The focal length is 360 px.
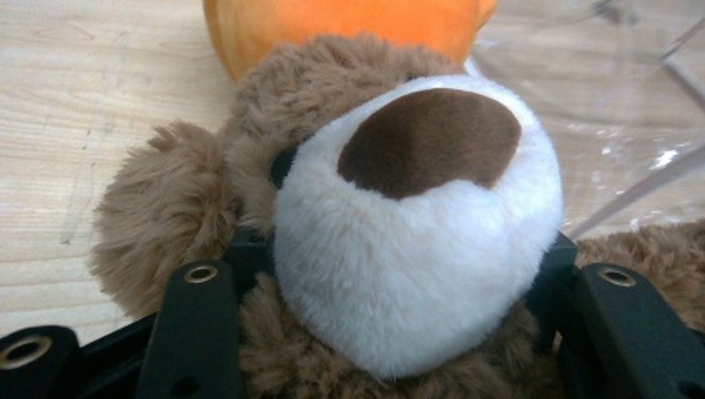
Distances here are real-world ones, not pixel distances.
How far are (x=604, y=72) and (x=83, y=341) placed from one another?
419 millimetres

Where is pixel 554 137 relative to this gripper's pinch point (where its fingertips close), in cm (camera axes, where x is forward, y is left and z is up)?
(14.9, -13.8, 5.2)

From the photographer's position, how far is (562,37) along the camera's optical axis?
1.134ft

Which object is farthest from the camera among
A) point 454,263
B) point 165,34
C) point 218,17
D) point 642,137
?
point 642,137

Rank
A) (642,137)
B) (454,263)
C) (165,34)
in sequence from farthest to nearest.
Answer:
(642,137) → (165,34) → (454,263)

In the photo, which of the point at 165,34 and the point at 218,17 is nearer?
the point at 218,17

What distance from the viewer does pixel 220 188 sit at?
95 mm

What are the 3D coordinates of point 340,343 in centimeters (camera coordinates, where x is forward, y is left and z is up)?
(6.7, 0.2, -2.7)

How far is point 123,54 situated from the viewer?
22.5cm

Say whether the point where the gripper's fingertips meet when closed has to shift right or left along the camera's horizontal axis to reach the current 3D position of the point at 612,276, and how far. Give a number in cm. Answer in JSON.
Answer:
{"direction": "right", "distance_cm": 4.1}

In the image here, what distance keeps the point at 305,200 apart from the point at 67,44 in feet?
0.80

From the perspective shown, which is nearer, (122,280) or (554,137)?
(122,280)

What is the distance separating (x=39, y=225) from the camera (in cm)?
15.9

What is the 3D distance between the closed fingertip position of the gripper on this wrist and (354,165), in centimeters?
4.4

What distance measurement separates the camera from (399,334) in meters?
0.06

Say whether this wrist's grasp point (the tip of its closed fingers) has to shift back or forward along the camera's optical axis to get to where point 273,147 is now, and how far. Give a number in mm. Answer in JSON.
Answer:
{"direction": "back", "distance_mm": 24}

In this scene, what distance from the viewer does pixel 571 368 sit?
2.69 inches

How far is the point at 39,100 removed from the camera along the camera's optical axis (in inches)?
7.64

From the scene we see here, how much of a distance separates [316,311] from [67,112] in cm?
20.5

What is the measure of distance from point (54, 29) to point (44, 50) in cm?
2.1

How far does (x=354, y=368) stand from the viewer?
67 millimetres

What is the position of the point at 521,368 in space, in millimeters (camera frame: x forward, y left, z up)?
(72, -34, -34)

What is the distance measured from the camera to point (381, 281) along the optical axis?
0.210 ft

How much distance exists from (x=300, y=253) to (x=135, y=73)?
0.21 metres

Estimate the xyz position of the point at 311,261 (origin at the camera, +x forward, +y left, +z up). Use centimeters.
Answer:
(6.9, 0.7, -1.2)

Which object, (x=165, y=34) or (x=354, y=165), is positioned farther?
(x=165, y=34)

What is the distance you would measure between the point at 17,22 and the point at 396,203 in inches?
11.26
